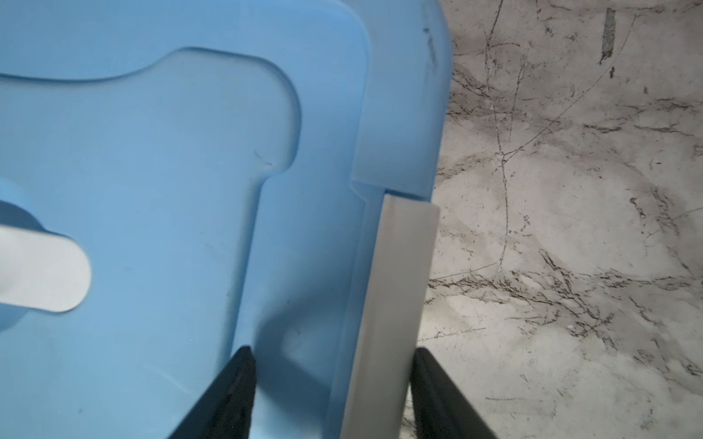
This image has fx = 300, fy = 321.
What distance is the surface at <657, 380> from the camera at?
272 mm
What's the distance to the surface at <106, 163> from the camera position?
97 mm
Now find how far the surface at <180, 414> is from the surface at <672, 318>.
365 mm
